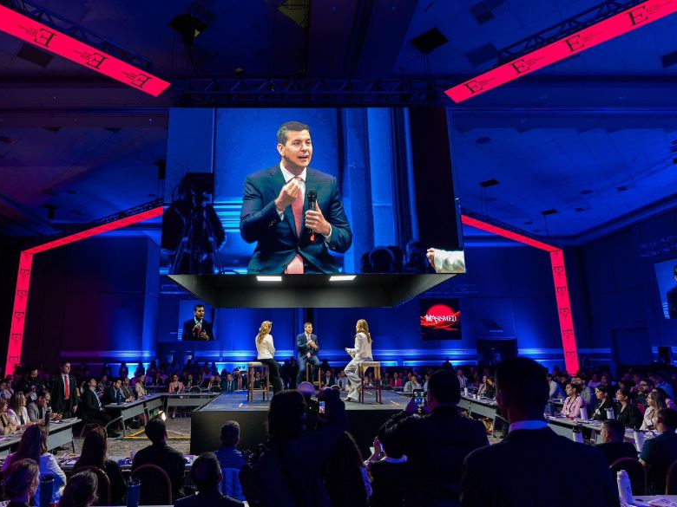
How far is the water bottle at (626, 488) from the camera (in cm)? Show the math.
Endpoints: (621, 470), (628, 506)
Actual span ~ 25.1 cm
Apparent span = sqrt((628 - 621)**2 + (506 - 470)**2) = 37 px
Focal length ~ 470 px
Distance = focal length * actual span / apparent span = 470 * 25.1 / 37 = 318.8 cm
